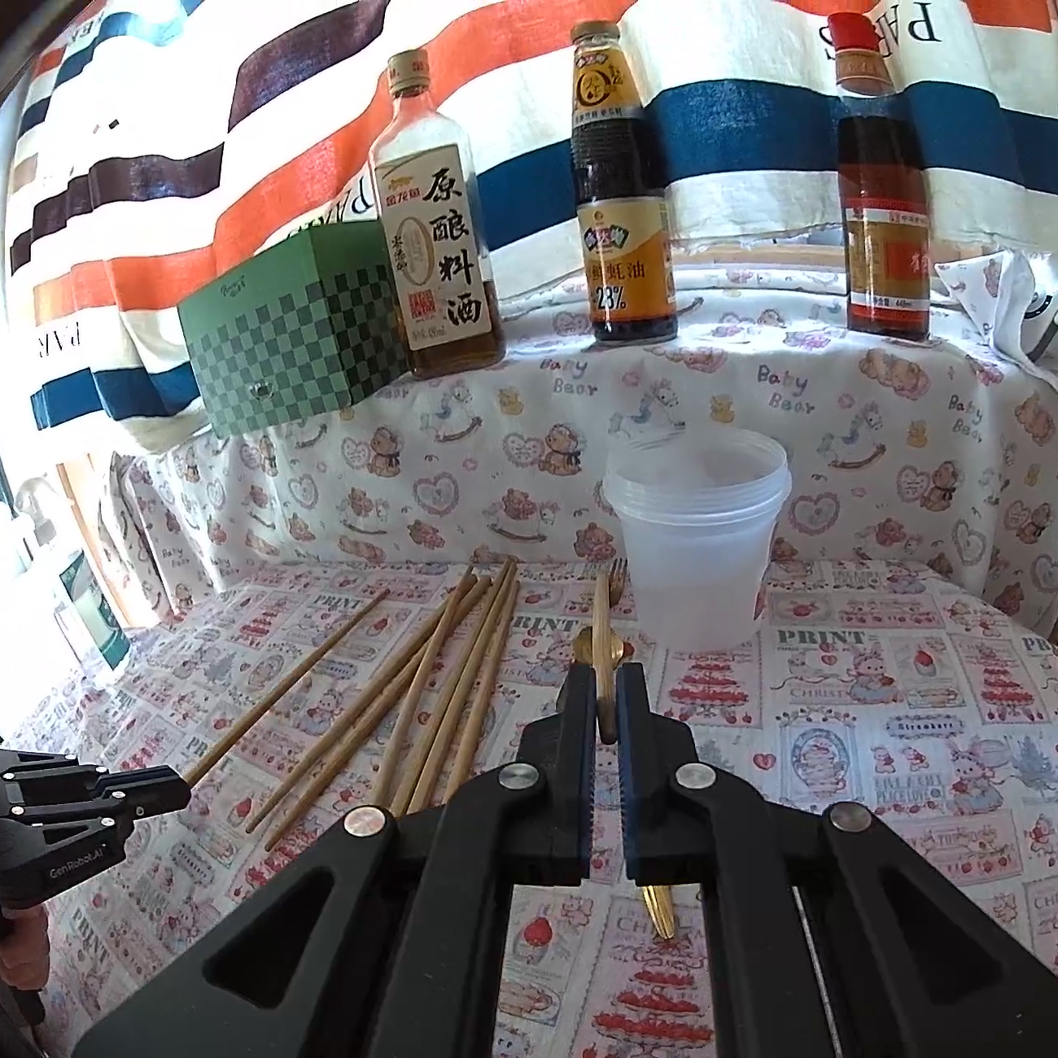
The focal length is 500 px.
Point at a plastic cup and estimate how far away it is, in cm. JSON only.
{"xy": [696, 501], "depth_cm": 21.7}
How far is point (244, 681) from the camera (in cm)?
28.1
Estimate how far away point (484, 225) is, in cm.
30.6
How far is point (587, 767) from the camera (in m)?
0.08
